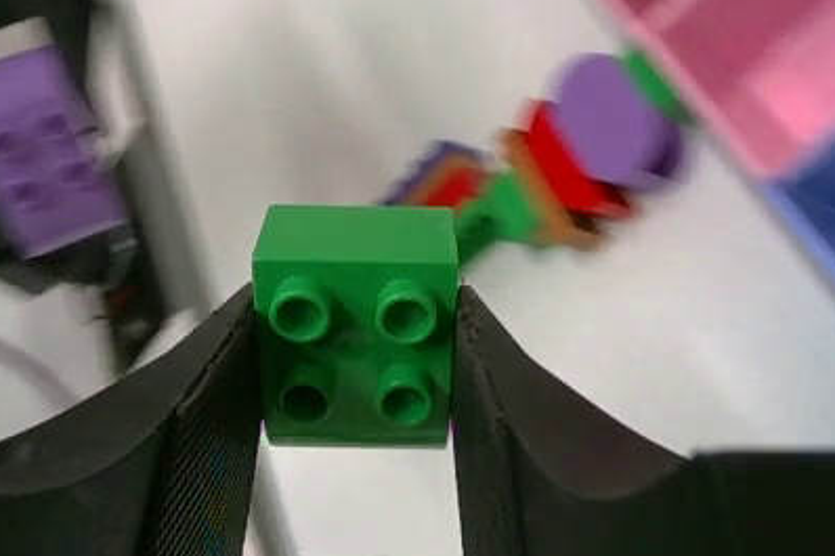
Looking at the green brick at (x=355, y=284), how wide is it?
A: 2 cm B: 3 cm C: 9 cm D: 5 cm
B
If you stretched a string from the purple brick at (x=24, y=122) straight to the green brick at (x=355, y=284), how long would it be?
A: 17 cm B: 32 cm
A
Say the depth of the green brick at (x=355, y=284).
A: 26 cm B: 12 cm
B
